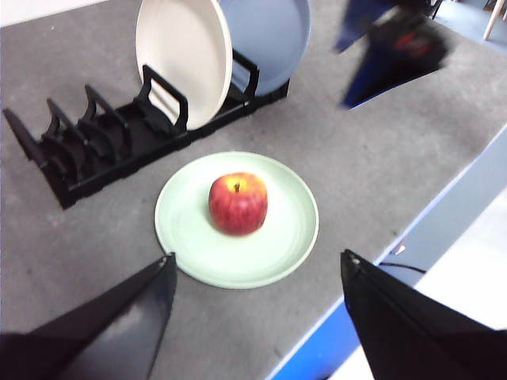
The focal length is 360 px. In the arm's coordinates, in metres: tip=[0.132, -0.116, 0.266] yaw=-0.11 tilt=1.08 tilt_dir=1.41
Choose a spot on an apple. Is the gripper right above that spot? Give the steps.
Apple: at (238, 194)
Spot straight below the gripper: below the picture
Error right in the picture ≈ -0.007 m
Error up in the picture ≈ 0.193 m
Picture right, in the arm's axes = (cos(yaw), sin(yaw)) = (cos(-0.11), sin(-0.11)) = (0.994, -0.110)
Picture up, in the arm's axes = (-sin(yaw), cos(yaw)) = (0.110, 0.994)
Move = error right × picture right + error up × picture up = -0.007 × (0.994, -0.110) + 0.193 × (0.110, 0.994) = (0.014, 0.193) m
Goal = tip + move = (0.132, -0.116) + (0.014, 0.193) = (0.146, 0.077) m
Distance to move = √(0.014² + 0.193²) = 0.194 m
Lined up (within 0.02 m)? 0.194 ≥ 0.02, so no
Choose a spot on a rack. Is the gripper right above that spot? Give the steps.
Rack: at (83, 156)
Spot straight below the gripper: below the picture
Error right in the picture ≈ -0.212 m
Error up in the picture ≈ 0.281 m
Picture right, in the arm's axes = (cos(yaw), sin(yaw)) = (cos(-0.11), sin(-0.11)) = (0.994, -0.110)
Picture up, in the arm's axes = (-sin(yaw), cos(yaw)) = (0.110, 0.994)
Move = error right × picture right + error up × picture up = -0.212 × (0.994, -0.110) + 0.281 × (0.110, 0.994) = (-0.180, 0.303) m
Goal = tip + move = (0.132, -0.116) + (-0.180, 0.303) = (-0.048, 0.187) m
Distance to move = √((-0.180)² + 0.303²) = 0.352 m
Lined up (within 0.02 m)? 0.352 ≥ 0.02, so no
